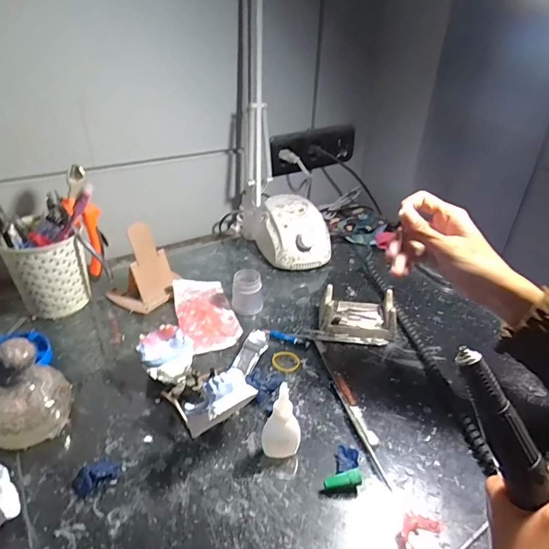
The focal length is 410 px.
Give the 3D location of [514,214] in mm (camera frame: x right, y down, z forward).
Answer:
(442, -111, 747)

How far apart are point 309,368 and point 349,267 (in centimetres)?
24.5

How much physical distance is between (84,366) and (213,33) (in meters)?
0.547

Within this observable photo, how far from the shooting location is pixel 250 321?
55.6 centimetres

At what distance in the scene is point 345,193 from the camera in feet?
2.954

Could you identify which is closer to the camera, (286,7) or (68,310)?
(68,310)

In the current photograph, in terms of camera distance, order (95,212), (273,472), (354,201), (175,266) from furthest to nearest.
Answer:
(354,201)
(175,266)
(95,212)
(273,472)

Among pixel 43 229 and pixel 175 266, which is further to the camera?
pixel 175 266

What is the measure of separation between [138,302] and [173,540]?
0.319 meters

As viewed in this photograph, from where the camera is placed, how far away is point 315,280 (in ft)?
2.178

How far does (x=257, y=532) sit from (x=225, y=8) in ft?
2.276

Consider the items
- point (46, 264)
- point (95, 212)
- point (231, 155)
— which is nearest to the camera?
point (46, 264)

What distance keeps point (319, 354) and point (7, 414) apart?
1.054 ft

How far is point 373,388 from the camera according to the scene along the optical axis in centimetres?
45.4

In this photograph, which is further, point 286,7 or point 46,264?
point 286,7

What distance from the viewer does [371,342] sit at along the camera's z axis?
519 mm

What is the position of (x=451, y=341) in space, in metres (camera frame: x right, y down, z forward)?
(0.231, 0.087, 0.529)

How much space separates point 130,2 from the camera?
0.677 metres

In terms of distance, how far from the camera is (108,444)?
1.280ft

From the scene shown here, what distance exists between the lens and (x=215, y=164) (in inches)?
28.42

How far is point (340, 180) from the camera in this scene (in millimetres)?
867

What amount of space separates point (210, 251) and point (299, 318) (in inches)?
9.01

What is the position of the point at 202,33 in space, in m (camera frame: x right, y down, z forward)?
(-0.120, -0.398, 0.672)
